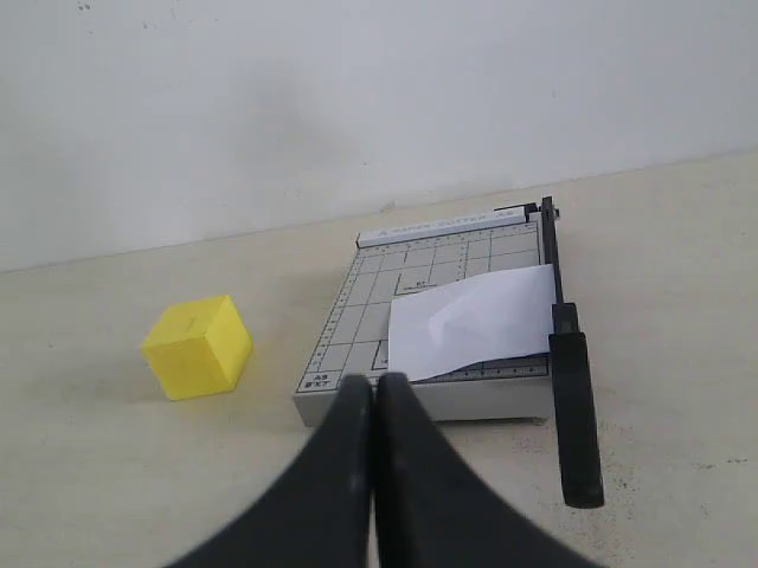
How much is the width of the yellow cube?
About 9.1 cm
